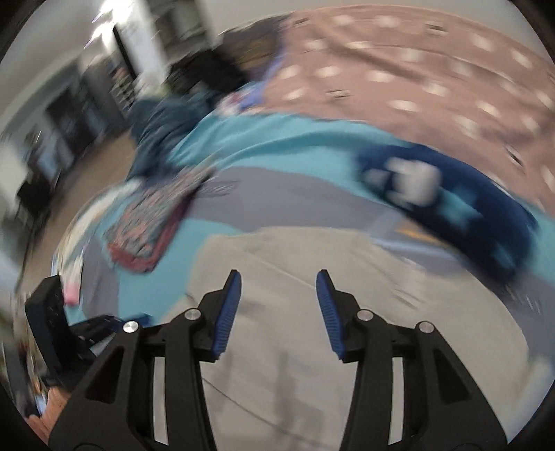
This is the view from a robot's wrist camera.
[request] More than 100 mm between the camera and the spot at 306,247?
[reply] yes
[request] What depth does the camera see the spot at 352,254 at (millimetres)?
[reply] approximately 233 mm
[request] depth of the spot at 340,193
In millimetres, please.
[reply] approximately 328 mm
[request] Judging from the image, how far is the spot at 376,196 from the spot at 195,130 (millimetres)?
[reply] approximately 625 mm
